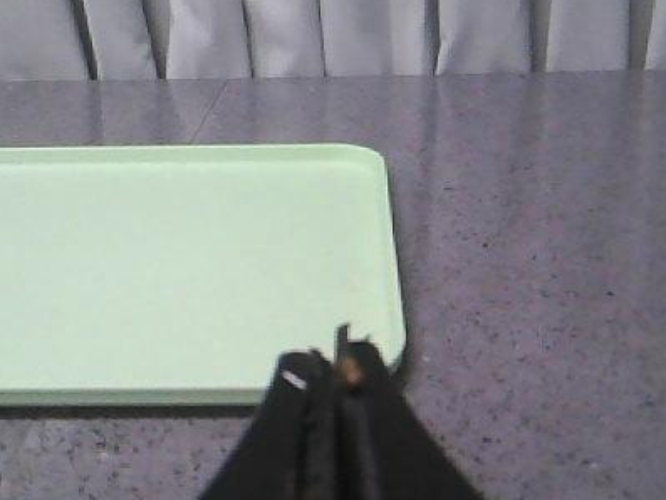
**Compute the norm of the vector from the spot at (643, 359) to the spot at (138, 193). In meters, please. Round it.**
~0.30 meters

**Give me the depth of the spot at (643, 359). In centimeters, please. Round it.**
~33 centimeters

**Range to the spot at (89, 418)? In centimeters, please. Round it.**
~31 centimeters

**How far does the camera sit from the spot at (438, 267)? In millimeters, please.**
~406 millimeters

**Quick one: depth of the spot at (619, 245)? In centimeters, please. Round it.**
~42 centimeters

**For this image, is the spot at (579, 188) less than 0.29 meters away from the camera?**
Nope

